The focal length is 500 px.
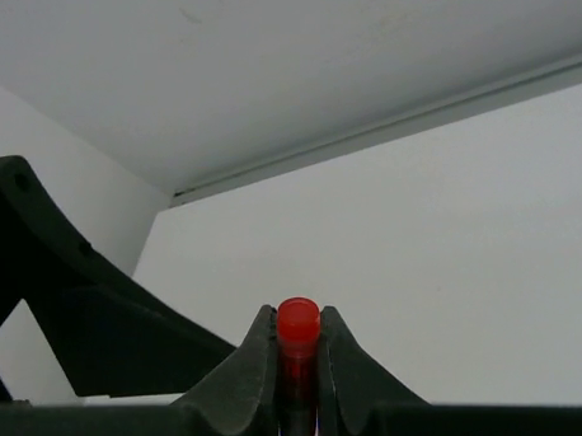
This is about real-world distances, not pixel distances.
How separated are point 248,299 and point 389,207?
7.63 inches

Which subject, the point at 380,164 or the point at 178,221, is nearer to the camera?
the point at 380,164

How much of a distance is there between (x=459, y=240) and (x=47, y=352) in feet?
2.109

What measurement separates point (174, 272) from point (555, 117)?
51.3 centimetres

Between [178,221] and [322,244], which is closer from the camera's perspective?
[322,244]

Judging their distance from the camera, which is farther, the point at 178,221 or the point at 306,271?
the point at 178,221

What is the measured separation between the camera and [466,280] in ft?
1.319

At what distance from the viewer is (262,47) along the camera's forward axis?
0.594 meters

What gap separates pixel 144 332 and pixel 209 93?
548mm

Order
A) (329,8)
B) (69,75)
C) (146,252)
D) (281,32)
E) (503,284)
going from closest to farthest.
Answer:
(503,284) < (329,8) < (281,32) < (69,75) < (146,252)

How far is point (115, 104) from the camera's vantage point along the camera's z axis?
76.5cm

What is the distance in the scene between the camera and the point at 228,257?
0.645 meters

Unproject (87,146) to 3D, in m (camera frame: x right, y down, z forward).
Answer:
(-0.349, -0.121, 0.869)

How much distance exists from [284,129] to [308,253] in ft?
0.744

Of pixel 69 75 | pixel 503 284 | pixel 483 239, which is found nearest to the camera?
pixel 503 284

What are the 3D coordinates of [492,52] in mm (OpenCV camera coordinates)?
(207, -169, 512)

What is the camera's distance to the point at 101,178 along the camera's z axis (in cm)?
87.7

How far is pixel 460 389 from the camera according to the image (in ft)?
1.175

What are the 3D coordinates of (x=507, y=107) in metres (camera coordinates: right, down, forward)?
(0.205, -0.104, 0.469)

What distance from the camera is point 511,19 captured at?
47.8 centimetres

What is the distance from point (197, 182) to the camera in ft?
2.896

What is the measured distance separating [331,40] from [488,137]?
0.681ft

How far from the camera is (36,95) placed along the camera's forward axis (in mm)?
795
